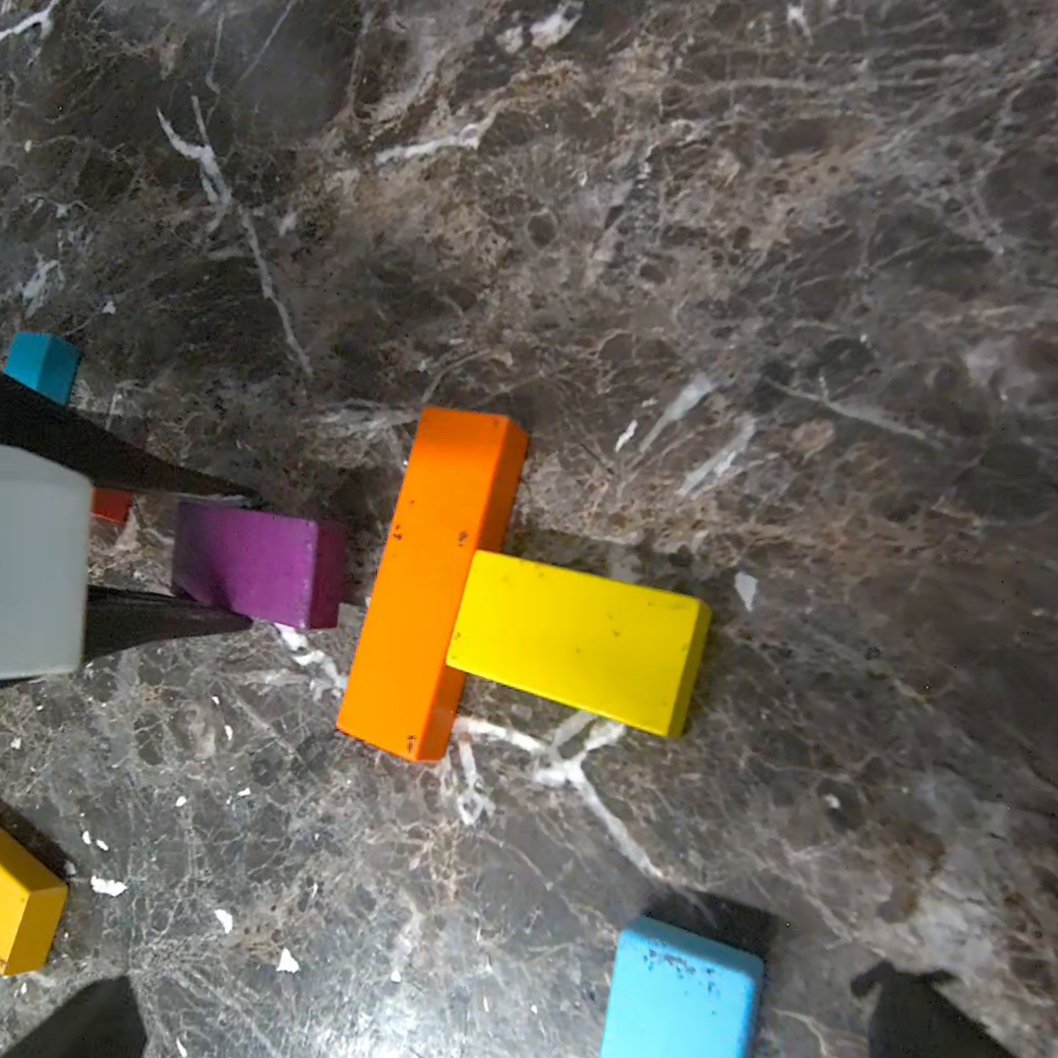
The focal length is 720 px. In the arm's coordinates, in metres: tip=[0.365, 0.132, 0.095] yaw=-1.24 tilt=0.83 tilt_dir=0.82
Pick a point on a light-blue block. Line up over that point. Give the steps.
Light-blue block: pixel (688, 985)
Spot straight below the gripper: (639, 934)
Offset right in the picture ≈ 0.010 m
Offset up in the picture ≈ -0.009 m
Picture right, in the arm's axes = (cos(yaw), sin(yaw)) = (cos(-1.24), sin(-1.24)) = (0.325, -0.946)
Picture up, in the arm's axes = (-sin(yaw), cos(yaw)) = (0.946, 0.325)
Move = offset right × picture right + offset up × picture up = 0.010 × (0.325, -0.946) + (-0.009) × (0.946, 0.325) = (-0.005, -0.012) m
Goal = tip + move = (0.365, 0.132) + (-0.005, -0.012) = (0.360, 0.120) m
Distance to move = √((-0.005)² + (-0.012)²) = 0.013 m
Lined up already (within 0.02 m)? 0.013 < 0.02, so yes
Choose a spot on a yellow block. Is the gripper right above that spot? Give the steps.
Yellow block: pixel (595, 643)
Spot straight below the gripper: (639, 934)
Offset right in the picture ≈ -0.007 m
Offset up in the picture ≈ 0.060 m
Picture right, in the arm's axes = (cos(yaw), sin(yaw)) = (cos(-1.24), sin(-1.24)) = (0.325, -0.946)
Picture up, in the arm's axes = (-sin(yaw), cos(yaw)) = (0.946, 0.325)
Move = offset right × picture right + offset up × picture up = -0.007 × (0.325, -0.946) + 0.060 × (0.946, 0.325) = (0.054, 0.026) m
Goal = tip + move = (0.365, 0.132) + (0.054, 0.026) = (0.419, 0.158) m
Distance to move = √(0.054² + 0.026²) = 0.060 m
Lined up (within 0.02 m)? 0.060 ≥ 0.02, so no
